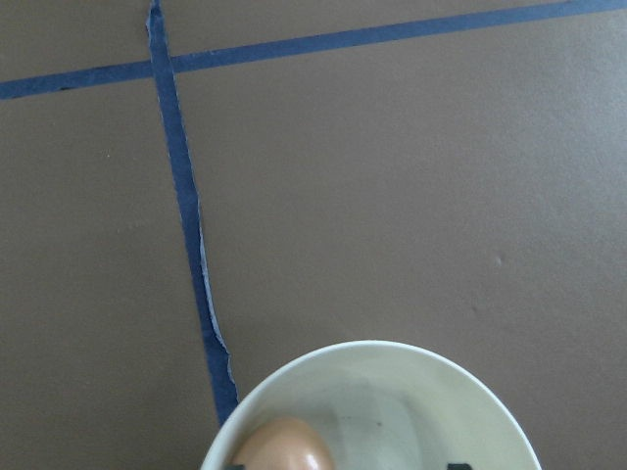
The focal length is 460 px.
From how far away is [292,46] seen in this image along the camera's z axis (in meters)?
0.246

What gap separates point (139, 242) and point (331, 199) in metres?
0.093

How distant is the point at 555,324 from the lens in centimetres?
22.0

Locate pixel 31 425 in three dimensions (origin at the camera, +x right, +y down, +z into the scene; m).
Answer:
(-0.115, 0.077, 0.185)

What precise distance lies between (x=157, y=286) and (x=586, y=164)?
9.03 inches

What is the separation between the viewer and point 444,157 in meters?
0.237

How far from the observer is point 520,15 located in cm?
26.7

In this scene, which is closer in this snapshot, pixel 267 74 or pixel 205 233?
pixel 205 233

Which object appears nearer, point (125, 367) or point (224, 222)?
point (125, 367)

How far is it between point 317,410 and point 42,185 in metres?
0.162

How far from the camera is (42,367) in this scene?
0.628 feet

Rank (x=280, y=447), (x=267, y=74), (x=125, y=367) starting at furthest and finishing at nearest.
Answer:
(x=267, y=74) → (x=125, y=367) → (x=280, y=447)

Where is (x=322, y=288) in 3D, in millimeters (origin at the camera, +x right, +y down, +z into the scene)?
(4, 24, 213)

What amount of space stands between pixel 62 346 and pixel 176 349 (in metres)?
0.048

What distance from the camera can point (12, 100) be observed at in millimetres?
221

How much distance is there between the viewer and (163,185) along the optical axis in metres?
0.218

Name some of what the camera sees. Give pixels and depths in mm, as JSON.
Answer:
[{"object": "small tan-brown egg", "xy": [282, 446], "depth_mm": 165}, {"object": "white round bowl", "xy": [372, 365], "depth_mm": 183}]

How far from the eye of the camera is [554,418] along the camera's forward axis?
208 mm
